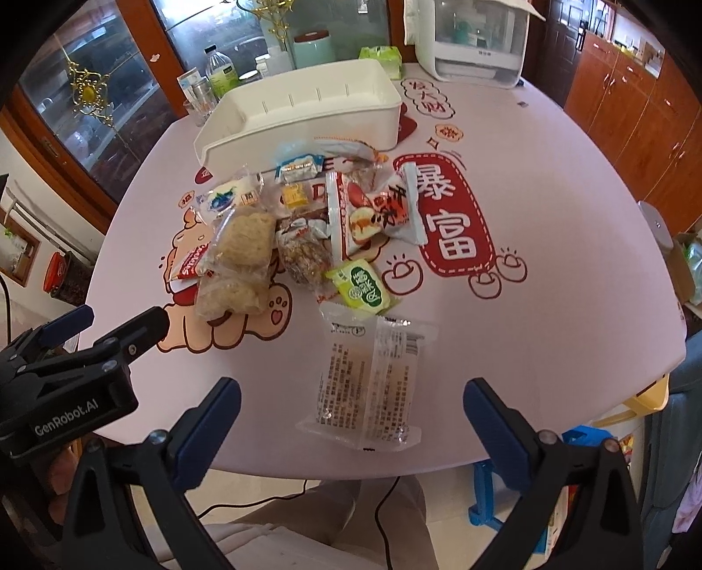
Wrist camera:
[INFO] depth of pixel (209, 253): 0.245 m.
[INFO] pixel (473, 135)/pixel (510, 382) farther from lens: Pixel (473, 135).
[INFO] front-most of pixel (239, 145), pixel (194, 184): Pixel (239, 145).
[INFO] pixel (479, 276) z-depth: 0.269 m.
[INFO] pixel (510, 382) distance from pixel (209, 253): 0.332 m.
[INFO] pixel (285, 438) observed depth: 0.234 m.
